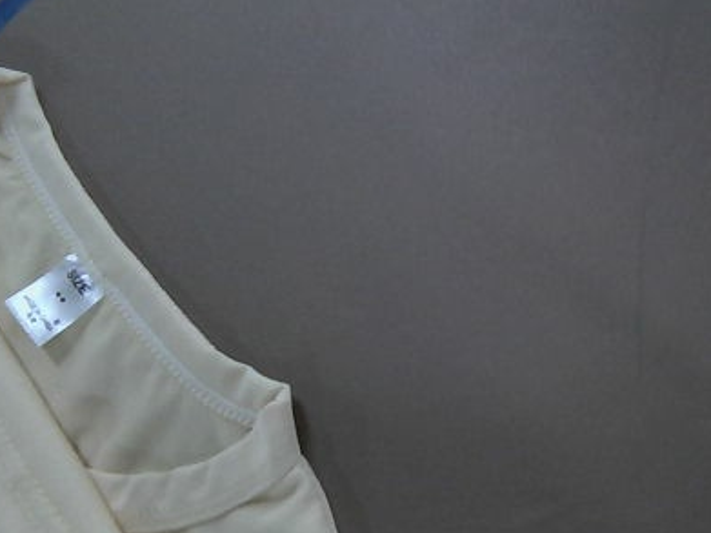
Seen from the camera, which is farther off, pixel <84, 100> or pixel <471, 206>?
Pixel <84, 100>.
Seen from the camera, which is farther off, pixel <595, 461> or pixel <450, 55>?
Pixel <450, 55>.
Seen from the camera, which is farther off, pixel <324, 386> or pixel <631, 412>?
Pixel <324, 386>.
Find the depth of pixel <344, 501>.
23.6 cm.
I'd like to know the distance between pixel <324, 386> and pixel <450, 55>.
10.6 cm.
